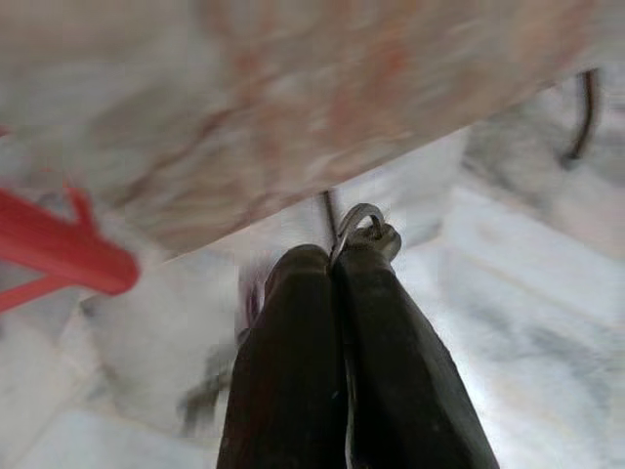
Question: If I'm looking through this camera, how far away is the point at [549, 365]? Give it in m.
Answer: 0.625 m

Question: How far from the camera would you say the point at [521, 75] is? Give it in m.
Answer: 0.420 m

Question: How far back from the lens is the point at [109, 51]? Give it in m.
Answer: 0.200 m

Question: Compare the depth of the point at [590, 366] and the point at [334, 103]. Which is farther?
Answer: The point at [590, 366]

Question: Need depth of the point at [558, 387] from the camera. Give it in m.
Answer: 0.613 m

